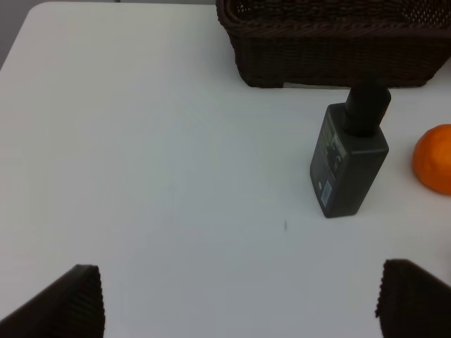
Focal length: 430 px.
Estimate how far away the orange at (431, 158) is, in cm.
45.9
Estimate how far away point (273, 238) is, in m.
0.42
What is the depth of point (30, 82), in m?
0.56
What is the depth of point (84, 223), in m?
0.43
